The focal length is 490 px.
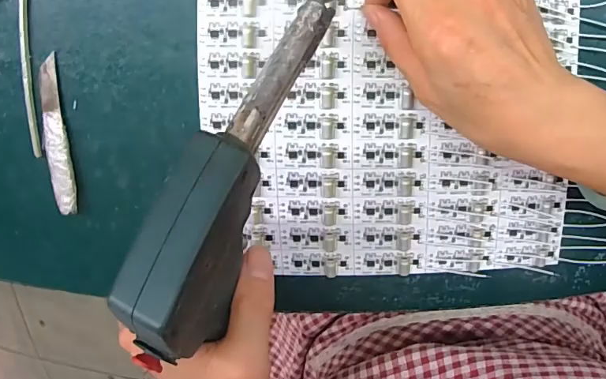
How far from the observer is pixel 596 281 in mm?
303

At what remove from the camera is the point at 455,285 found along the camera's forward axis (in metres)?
0.31

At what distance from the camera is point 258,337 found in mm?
220

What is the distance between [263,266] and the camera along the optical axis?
232mm

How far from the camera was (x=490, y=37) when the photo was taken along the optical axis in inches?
7.75

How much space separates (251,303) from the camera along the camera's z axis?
0.730 feet

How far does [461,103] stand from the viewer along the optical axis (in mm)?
215

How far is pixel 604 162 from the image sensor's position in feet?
0.69

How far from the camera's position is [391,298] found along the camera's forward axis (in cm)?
32.3
